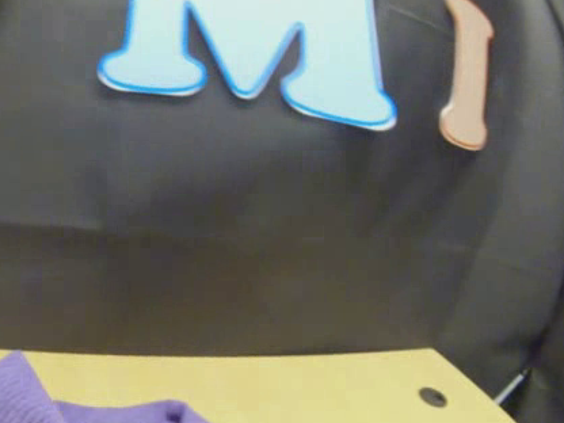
[request] Tell which is farther away: the spot at [163, 355] or the spot at [376, 195].
[reply] The spot at [376, 195].
[request] closer to camera: the spot at [265, 83] or the spot at [80, 54]?
[reply] The spot at [80, 54].
[request] What's the camera's distance to the spot at [416, 418]?
[reply] 57.1 cm.
